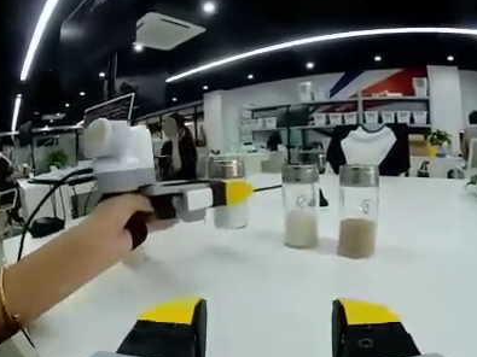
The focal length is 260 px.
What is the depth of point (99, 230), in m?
0.197
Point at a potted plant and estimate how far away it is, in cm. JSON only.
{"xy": [438, 139], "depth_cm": 252.3}
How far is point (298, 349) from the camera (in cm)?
17.0
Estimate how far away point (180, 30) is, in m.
2.745
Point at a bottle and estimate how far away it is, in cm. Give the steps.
Pixel: (300, 177)
Endpoints: (300, 165), (303, 247)
Apparent size = sqrt((303 - 300)^2 + (247 - 165)^2) = 82 px
Physical size ≈ 12.0 cm
Depth = focal length * physical size / apparent size = 260 * 12.0 / 82 = 38.0 cm
